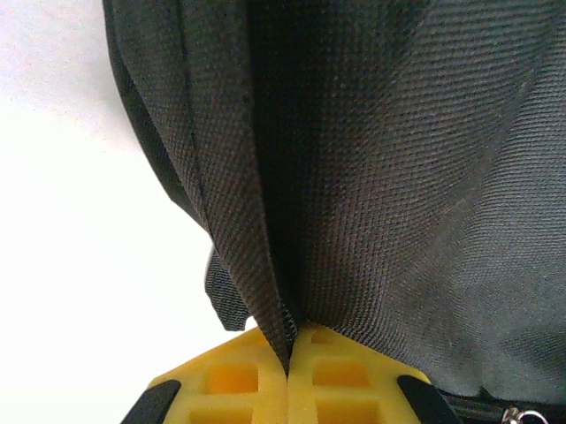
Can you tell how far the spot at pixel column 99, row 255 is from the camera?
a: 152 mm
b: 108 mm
a: 152 mm

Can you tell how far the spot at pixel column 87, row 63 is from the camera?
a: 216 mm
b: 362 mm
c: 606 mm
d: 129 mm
d: 129 mm

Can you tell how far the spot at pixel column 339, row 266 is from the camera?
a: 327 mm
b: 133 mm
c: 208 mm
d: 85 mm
d: 85 mm

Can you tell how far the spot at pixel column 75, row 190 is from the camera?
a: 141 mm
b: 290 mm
a: 141 mm

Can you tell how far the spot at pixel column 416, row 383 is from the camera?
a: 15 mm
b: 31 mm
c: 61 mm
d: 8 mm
c: 61 mm

